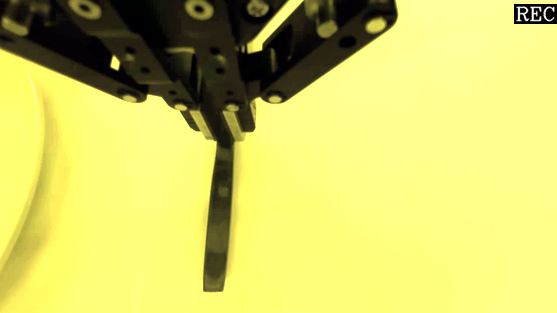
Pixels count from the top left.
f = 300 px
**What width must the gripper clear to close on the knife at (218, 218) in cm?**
1.1 cm.

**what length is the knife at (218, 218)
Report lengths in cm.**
7.2 cm.

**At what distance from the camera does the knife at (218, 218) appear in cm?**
14.9 cm.

